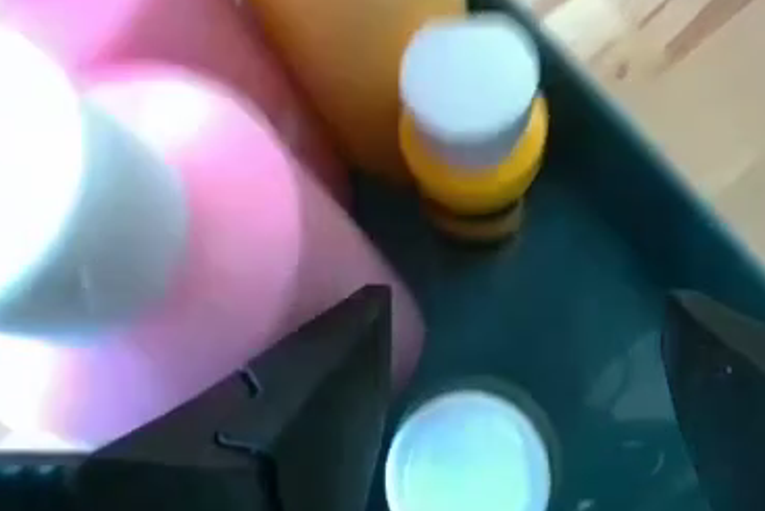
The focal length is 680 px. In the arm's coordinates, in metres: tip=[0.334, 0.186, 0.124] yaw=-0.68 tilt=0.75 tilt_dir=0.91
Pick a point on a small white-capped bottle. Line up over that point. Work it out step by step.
Small white-capped bottle: at (465, 472)
Where the gripper would land: (512, 404)
Offset right in the picture ~ -0.011 m
Offset up in the picture ~ -0.022 m
Picture right, in the arm's axes = (cos(yaw), sin(yaw)) = (cos(-0.68), sin(-0.68)) = (0.778, -0.629)
Picture up, in the arm's axes = (-sin(yaw), cos(yaw)) = (0.629, 0.778)
Move = offset right * picture right + offset up * picture up = -0.011 * (0.778, -0.629) + (-0.022) * (0.629, 0.778) = (-0.022, -0.010) m
New position = tip + move = (0.334, 0.186) + (-0.022, -0.010) = (0.312, 0.176) m
Distance to move = sqrt((-0.022)**2 + (-0.010)**2) = 0.024 m
Already lined up (within 0.02 m)? 0.024 >= 0.02, so no
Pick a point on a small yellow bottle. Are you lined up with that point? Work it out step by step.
Small yellow bottle: at (470, 134)
Where the gripper would land: (512, 404)
Offset right in the picture ~ -0.010 m
Offset up in the picture ~ 0.037 m
Picture right, in the arm's axes = (cos(yaw), sin(yaw)) = (cos(-0.68), sin(-0.68)) = (0.778, -0.629)
Picture up, in the arm's axes = (-sin(yaw), cos(yaw)) = (0.629, 0.778)
Move = offset right * picture right + offset up * picture up = -0.010 * (0.778, -0.629) + 0.037 * (0.629, 0.778) = (0.015, 0.035) m
New position = tip + move = (0.334, 0.186) + (0.015, 0.035) = (0.349, 0.221) m
Distance to move = sqrt(0.015**2 + 0.035**2) = 0.038 m
Lined up (within 0.02 m)? 0.038 >= 0.02, so no
